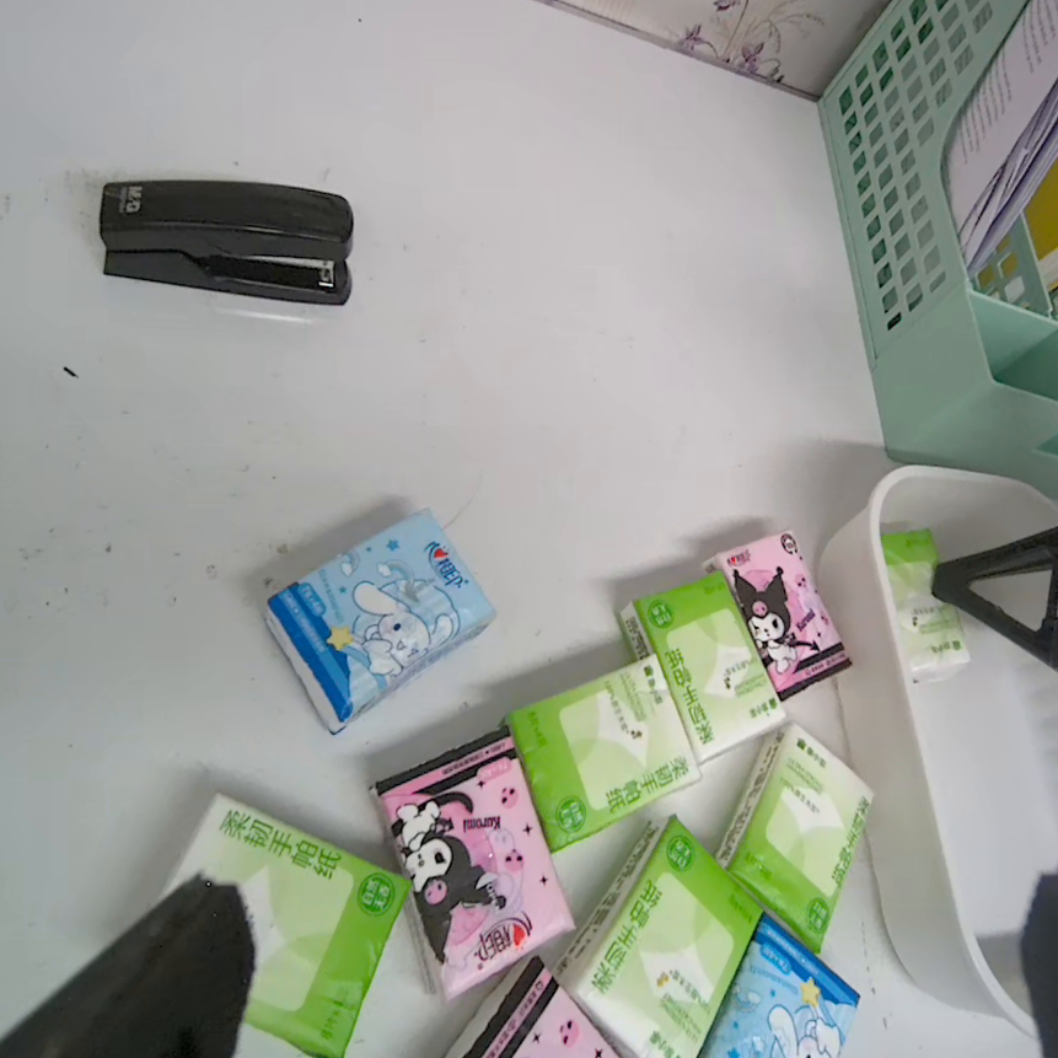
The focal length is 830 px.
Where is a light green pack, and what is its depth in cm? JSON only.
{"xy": [661, 943], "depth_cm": 31.6}
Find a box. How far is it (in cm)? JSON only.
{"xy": [391, 605], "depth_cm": 33.5}
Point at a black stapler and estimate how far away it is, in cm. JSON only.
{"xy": [186, 231], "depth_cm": 35.7}
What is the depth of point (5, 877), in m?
0.266
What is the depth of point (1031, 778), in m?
0.469
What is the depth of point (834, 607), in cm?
44.2
